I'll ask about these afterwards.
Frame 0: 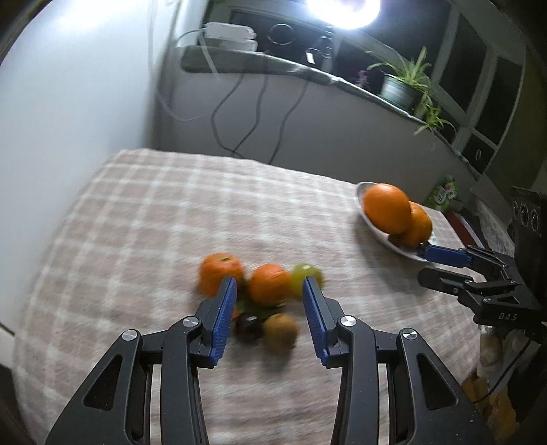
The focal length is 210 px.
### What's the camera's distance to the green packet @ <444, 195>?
Roughly 73.9 cm.

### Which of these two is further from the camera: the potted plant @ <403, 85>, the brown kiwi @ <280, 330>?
The potted plant.

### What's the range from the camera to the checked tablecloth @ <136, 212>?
Roughly 20.7 cm.

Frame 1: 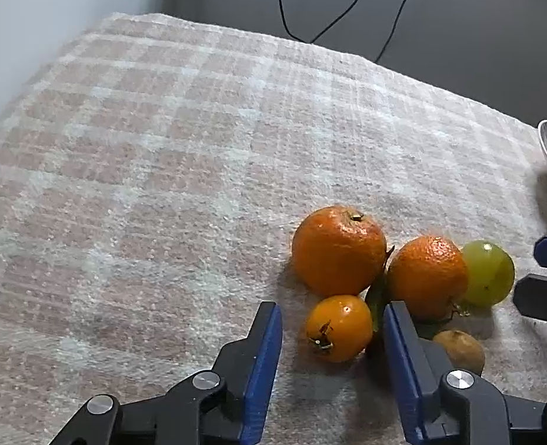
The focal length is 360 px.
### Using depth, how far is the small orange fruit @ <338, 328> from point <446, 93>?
Roughly 29.6 cm.

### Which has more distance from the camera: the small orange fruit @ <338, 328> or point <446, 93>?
Point <446, 93>.

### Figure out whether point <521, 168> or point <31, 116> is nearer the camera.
Point <31, 116>.

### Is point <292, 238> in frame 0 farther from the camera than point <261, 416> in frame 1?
Yes.

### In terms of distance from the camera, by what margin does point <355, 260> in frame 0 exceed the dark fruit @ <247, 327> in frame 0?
Roughly 10.5 cm.

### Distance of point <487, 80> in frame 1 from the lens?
Roughly 56.4 cm.

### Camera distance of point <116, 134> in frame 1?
Roughly 18.5 cm.

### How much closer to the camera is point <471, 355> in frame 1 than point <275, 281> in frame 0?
4.7 cm.

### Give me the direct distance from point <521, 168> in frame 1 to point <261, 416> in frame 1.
Roughly 30.0 cm.

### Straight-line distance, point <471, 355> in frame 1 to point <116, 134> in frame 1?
Roughly 20.3 cm.

